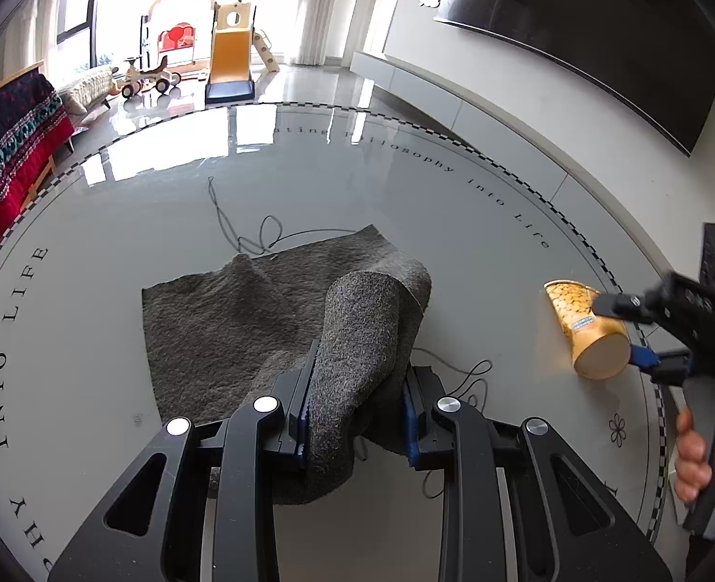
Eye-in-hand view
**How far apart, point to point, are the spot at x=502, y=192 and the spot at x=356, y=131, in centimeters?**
22.2

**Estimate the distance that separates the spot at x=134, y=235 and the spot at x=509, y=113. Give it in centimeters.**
166.7

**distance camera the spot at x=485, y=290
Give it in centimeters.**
21.8

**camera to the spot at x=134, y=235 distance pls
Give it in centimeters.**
17.9

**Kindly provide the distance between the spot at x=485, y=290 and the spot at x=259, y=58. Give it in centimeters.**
322.8

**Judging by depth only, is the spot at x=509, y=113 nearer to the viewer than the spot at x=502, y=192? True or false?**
False.

